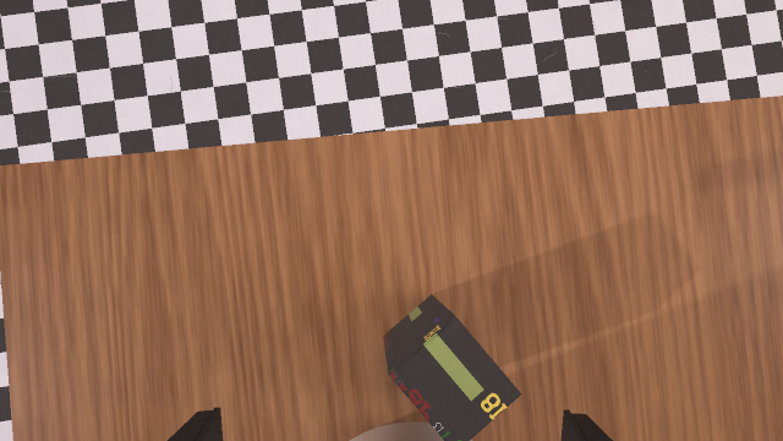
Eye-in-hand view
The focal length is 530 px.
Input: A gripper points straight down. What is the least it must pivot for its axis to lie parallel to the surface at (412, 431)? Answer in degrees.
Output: 3 degrees
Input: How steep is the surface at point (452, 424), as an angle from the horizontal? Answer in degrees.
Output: 0 degrees
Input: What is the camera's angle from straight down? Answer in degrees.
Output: 3 degrees
